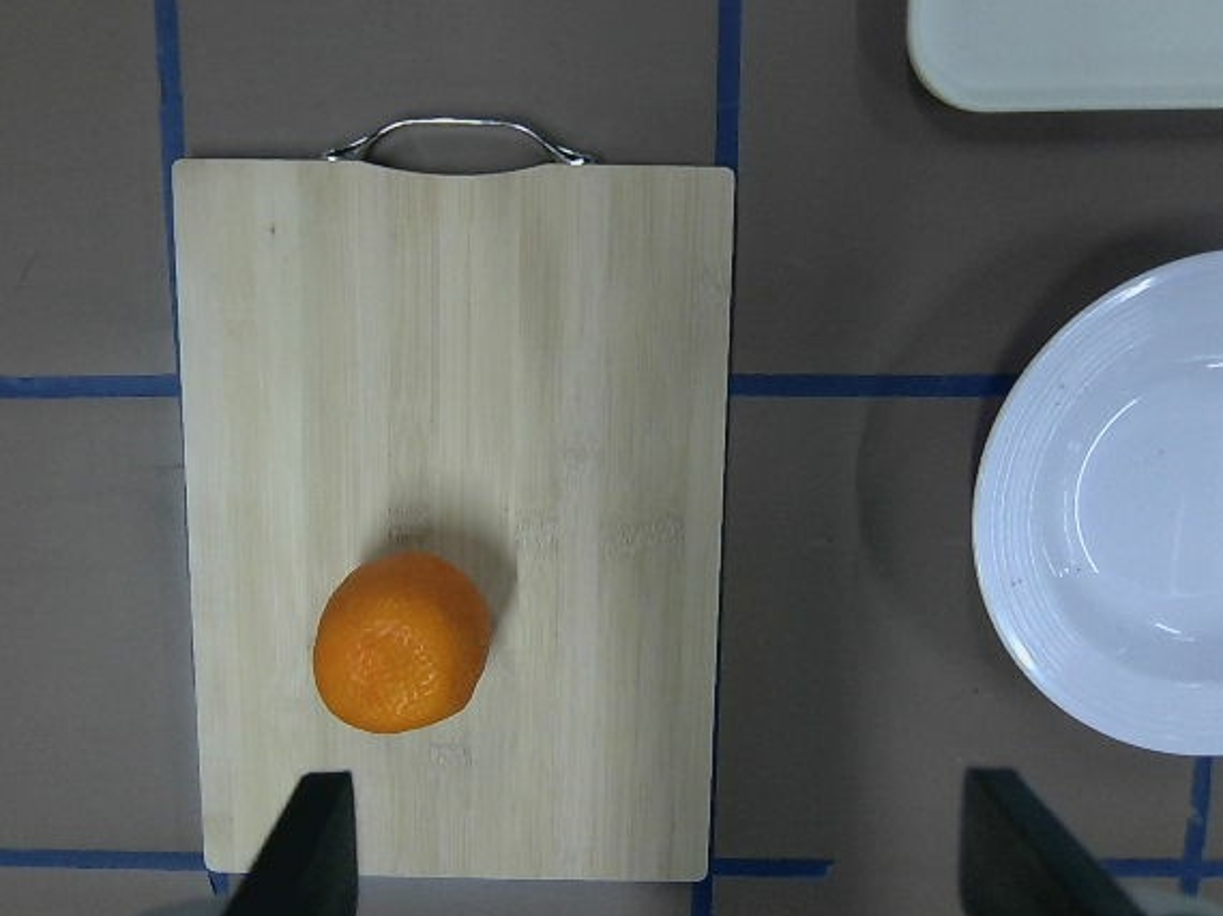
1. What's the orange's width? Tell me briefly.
Close to 69mm.
